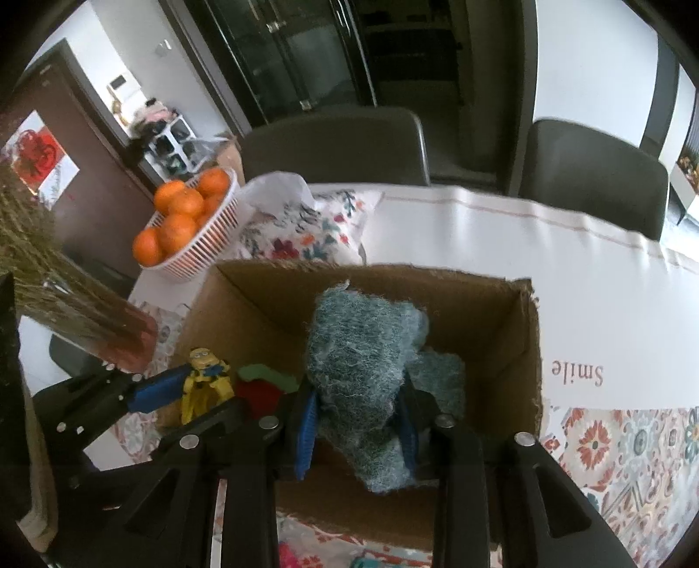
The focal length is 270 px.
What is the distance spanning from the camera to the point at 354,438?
97 mm

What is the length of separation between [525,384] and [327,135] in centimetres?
44.7

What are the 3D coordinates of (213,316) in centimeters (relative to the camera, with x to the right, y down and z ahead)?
(-11.7, 1.3, 20.4)

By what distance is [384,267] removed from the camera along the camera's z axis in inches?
6.35

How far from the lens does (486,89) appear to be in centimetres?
87.7

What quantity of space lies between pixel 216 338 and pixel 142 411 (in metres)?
0.106

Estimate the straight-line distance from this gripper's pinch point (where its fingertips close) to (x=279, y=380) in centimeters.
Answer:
13.2

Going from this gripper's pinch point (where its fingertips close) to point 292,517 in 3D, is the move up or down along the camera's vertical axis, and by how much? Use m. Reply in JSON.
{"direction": "down", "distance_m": 0.073}

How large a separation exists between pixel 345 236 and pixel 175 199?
0.316 metres

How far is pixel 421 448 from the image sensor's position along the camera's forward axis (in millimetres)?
71

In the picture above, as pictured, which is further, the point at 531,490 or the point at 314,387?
the point at 314,387

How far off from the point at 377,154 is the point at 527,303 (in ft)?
1.166

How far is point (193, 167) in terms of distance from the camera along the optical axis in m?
1.333

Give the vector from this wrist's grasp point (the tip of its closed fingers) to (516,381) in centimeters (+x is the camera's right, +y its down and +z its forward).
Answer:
(9.9, 1.3, 0.9)

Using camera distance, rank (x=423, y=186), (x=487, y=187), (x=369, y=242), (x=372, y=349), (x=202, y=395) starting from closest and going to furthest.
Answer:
(x=372, y=349)
(x=202, y=395)
(x=369, y=242)
(x=423, y=186)
(x=487, y=187)

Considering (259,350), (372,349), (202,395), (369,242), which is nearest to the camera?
(372,349)

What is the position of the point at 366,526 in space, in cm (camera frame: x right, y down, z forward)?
(0.7, 11.2, 9.9)

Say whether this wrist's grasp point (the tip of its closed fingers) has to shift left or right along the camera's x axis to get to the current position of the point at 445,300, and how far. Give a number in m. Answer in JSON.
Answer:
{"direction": "right", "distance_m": 0.058}

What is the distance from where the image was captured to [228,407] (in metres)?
0.117

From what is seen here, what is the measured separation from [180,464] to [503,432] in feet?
0.577

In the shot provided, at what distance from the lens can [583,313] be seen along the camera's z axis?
0.245 m

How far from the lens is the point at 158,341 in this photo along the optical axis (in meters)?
0.388

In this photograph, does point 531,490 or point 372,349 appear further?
point 372,349

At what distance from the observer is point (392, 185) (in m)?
0.410

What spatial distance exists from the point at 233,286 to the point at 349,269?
0.121 m

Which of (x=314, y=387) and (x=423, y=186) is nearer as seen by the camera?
(x=314, y=387)

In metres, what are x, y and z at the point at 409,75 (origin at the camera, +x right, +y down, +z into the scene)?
(0.291, -1.179, 1.022)
